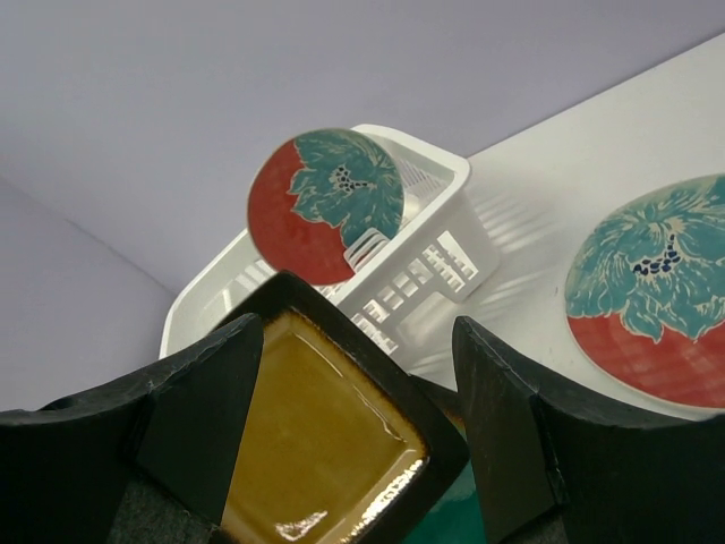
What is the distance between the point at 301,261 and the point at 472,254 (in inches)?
9.33

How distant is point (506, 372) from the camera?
3.67 inches

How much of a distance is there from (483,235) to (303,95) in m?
0.356

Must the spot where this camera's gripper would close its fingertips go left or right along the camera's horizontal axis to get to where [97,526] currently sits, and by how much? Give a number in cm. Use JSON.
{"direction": "left", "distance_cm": 3.6}

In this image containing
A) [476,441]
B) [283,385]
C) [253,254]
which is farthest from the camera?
[253,254]

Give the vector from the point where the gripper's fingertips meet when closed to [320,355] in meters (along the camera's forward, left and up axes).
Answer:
(0.169, 0.032, -0.043)

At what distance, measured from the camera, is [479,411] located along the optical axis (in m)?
0.109

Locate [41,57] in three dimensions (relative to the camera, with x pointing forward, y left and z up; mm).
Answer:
(648, 488, 312)

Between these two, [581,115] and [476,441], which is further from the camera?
[581,115]

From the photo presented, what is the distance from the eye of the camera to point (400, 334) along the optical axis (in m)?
0.486

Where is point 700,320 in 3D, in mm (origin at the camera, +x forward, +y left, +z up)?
(334, -250, -39)

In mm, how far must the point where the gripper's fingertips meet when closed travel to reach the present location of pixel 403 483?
213

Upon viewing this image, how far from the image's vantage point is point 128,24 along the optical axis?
595 mm

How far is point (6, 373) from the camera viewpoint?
0.752 meters

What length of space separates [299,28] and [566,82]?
357 millimetres

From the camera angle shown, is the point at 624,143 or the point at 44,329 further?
the point at 44,329

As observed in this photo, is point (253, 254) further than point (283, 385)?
Yes

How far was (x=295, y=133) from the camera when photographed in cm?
69.1

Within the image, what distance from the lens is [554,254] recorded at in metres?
0.467

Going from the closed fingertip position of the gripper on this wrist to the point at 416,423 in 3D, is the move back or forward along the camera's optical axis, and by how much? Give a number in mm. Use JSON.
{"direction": "forward", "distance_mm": 165}

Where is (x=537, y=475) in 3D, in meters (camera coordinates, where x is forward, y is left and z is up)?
(0.072, -0.027, -0.034)

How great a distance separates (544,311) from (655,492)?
41.0 cm

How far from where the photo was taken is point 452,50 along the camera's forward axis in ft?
1.870

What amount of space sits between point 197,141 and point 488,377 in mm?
735

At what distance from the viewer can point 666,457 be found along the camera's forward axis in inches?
1.77

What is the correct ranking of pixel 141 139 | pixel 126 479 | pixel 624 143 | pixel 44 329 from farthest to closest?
pixel 44 329 > pixel 141 139 > pixel 624 143 > pixel 126 479

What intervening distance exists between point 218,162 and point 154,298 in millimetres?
440
